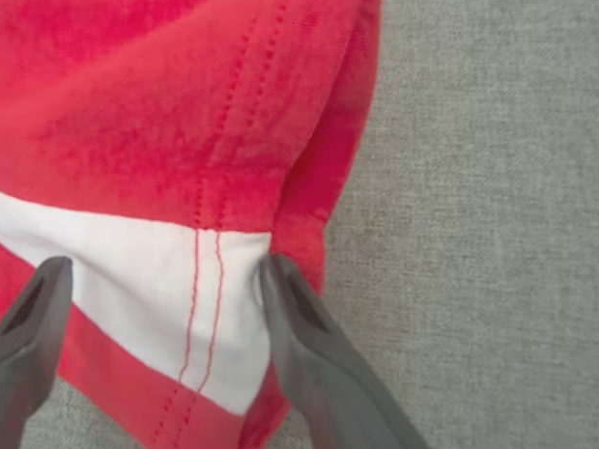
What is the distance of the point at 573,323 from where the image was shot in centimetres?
12.0

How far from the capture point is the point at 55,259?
0.09m

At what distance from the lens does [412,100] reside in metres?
0.13

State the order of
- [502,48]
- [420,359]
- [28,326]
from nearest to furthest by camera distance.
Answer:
[28,326] → [420,359] → [502,48]

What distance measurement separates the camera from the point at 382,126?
13.1cm

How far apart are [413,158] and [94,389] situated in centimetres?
10.0

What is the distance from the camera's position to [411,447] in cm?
6.8

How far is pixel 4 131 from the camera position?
0.314 ft

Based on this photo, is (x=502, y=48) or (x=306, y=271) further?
(x=502, y=48)

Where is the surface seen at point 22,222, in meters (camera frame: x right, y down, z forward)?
(-0.067, 0.000, 0.103)

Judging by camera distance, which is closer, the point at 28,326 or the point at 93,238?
the point at 28,326

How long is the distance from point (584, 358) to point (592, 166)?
0.04 metres

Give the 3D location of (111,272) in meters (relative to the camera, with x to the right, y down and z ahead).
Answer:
(-0.041, 0.011, 0.099)

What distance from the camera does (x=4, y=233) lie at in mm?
110

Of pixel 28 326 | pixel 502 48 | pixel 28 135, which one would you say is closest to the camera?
pixel 28 326

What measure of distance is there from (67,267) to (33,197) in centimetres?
2.2

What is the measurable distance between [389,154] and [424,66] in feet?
0.09

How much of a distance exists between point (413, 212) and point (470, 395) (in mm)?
43

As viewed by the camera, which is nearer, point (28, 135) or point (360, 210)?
point (28, 135)

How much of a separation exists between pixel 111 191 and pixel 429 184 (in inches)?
3.05

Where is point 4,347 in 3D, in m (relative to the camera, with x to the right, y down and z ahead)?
(-0.048, 0.021, 0.070)

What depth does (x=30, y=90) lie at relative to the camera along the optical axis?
0.10 metres

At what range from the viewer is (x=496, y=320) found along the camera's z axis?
0.391 ft
